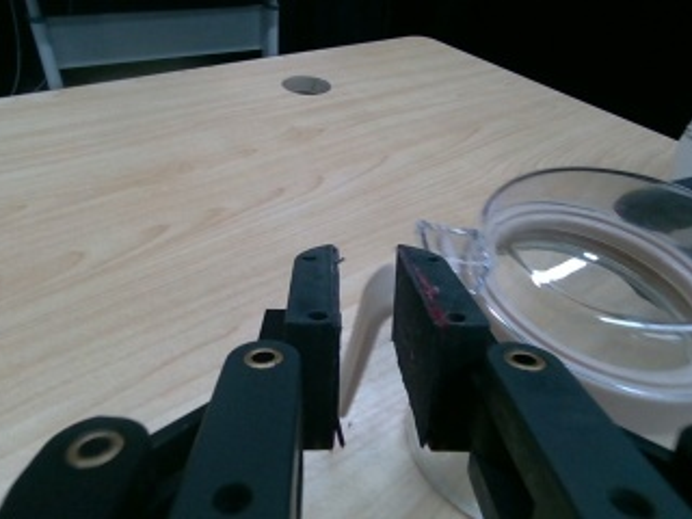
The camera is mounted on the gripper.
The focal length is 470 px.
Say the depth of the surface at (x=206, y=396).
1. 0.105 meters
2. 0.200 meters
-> 2.
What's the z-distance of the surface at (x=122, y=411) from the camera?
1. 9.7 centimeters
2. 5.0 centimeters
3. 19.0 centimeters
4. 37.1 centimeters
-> 3.
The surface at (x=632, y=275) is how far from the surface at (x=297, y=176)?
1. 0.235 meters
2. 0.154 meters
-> 1.
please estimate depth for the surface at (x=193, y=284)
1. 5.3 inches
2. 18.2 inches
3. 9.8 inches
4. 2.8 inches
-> 3.
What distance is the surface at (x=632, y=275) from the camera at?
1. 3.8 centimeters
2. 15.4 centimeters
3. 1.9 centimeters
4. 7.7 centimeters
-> 2.
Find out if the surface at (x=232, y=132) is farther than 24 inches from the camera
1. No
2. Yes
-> 1.
